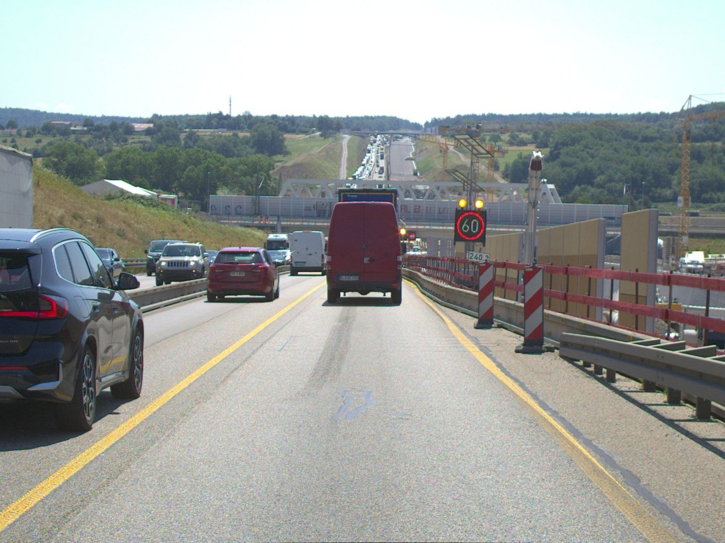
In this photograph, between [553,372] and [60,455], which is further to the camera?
[553,372]

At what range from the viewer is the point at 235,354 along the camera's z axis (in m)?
21.1

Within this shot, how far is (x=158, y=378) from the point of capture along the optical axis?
56.5 feet

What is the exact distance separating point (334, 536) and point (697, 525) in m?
2.04

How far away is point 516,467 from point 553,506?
1.63 metres

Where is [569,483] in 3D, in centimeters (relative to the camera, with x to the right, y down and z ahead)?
(132, 135, 989)

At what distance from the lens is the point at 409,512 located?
878cm

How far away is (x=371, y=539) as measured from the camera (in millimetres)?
8111

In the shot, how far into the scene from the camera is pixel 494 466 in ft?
35.0

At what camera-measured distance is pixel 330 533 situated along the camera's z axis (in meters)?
8.24

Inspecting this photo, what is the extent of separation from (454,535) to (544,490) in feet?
5.11

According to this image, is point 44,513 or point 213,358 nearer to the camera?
point 44,513

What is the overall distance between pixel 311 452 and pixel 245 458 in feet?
1.62

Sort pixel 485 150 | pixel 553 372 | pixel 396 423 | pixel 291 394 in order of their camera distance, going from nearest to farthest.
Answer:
pixel 396 423
pixel 291 394
pixel 553 372
pixel 485 150

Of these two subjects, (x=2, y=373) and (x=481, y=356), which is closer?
(x=2, y=373)

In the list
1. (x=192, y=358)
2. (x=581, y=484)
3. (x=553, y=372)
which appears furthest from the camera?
(x=192, y=358)

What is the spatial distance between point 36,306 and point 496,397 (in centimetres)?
572

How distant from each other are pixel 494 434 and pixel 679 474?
2.44 m

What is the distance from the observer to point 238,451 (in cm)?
1125

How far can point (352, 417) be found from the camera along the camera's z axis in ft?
44.3

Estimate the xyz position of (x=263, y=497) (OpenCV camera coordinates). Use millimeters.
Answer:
(-589, 1327, 9206)

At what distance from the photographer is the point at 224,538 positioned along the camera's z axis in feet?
26.6

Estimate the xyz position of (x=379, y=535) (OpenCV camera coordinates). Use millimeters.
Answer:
(87, 1377, 8130)
